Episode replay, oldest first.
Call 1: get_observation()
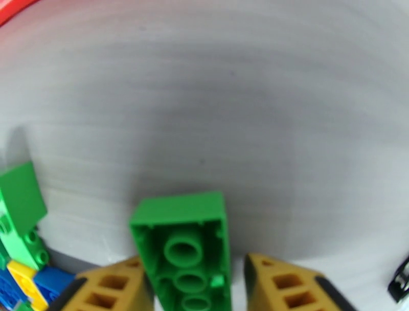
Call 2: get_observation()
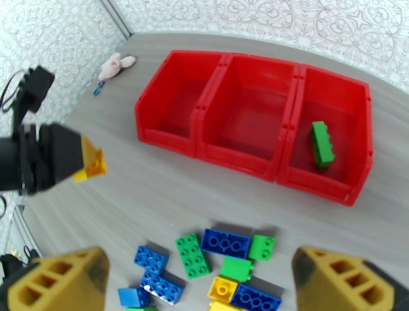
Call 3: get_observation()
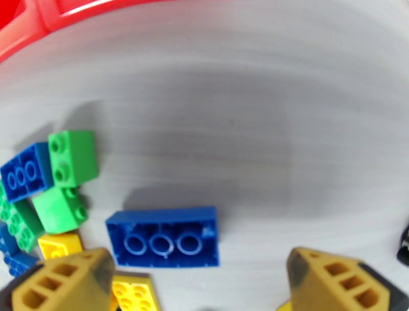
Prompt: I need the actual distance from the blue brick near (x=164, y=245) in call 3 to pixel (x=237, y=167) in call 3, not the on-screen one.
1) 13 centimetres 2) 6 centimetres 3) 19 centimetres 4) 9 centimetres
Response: 2)

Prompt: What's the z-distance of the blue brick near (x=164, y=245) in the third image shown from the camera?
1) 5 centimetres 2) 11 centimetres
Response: 2)

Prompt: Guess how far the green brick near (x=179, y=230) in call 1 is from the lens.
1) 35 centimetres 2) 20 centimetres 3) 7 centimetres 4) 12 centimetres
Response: 3)

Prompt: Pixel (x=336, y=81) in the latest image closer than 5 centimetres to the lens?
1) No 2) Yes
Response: 1)

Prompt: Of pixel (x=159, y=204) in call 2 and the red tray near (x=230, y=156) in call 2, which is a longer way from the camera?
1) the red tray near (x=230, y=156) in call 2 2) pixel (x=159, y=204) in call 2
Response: 2)

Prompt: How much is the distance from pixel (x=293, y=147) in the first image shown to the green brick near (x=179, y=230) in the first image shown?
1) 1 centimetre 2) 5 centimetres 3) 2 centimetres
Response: 2)

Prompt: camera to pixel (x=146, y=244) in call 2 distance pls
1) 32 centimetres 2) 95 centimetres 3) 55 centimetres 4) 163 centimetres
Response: 1)

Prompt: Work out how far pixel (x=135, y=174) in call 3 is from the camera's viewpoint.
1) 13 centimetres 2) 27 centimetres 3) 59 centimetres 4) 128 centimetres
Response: 1)

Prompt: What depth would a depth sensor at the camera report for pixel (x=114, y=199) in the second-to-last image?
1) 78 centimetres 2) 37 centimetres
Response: 2)

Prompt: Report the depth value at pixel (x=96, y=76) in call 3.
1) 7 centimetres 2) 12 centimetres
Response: 2)

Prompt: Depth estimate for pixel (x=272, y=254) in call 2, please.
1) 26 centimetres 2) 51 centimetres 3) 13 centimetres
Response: 1)

